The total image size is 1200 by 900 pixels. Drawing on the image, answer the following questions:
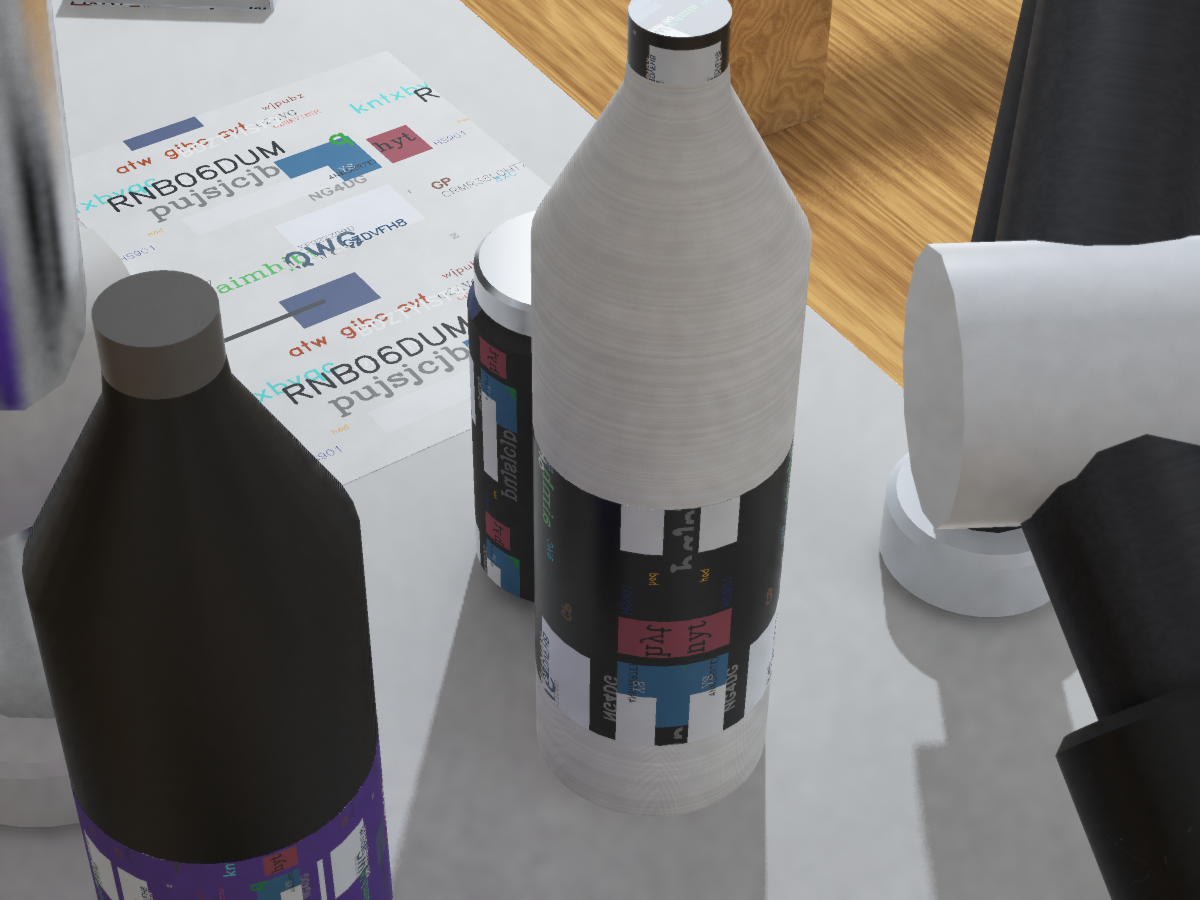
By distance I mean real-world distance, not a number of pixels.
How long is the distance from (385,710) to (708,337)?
0.256 m

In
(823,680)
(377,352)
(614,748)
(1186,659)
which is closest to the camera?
(1186,659)

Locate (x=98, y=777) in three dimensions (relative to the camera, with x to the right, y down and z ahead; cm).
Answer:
(-13.3, 8.7, 56.9)

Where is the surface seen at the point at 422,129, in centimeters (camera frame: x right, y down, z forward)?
(-9.4, -17.0, 113.3)

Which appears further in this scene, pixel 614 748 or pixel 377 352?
pixel 377 352

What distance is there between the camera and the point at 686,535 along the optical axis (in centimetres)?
69.5

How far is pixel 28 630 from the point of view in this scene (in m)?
0.746

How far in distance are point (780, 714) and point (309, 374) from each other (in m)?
0.288

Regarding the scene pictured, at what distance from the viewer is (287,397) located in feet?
3.171

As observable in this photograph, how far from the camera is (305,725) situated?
560 mm

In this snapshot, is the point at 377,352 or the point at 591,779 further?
the point at 377,352

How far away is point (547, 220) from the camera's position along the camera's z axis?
2.156ft

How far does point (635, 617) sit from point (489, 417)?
0.127 m

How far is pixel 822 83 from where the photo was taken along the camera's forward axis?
243.0 cm

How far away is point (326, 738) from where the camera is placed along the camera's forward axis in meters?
0.571

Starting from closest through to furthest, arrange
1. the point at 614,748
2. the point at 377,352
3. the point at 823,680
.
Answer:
the point at 614,748
the point at 823,680
the point at 377,352

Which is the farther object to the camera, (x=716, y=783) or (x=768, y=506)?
(x=716, y=783)

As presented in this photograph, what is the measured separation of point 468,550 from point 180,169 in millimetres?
322

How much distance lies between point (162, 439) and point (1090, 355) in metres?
0.221

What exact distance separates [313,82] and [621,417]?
1.839ft

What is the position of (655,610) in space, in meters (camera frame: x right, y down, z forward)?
(0.019, 0.054, 0.718)

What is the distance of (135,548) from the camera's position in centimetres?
52.2

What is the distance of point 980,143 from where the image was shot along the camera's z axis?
7.967ft
